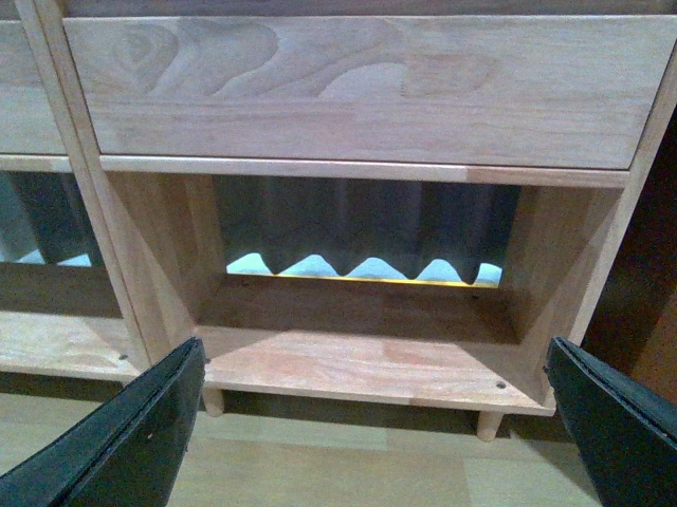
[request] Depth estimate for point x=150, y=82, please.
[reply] 0.408 meters
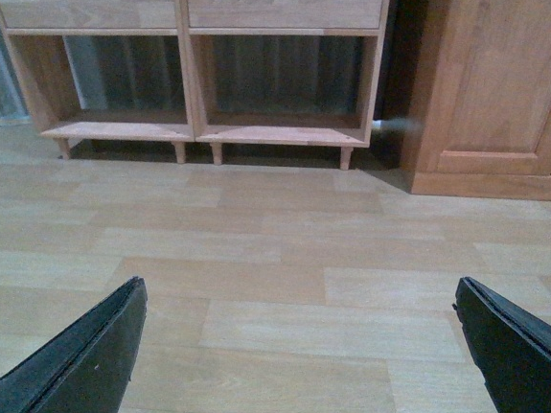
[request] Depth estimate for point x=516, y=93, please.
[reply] 1.061 meters
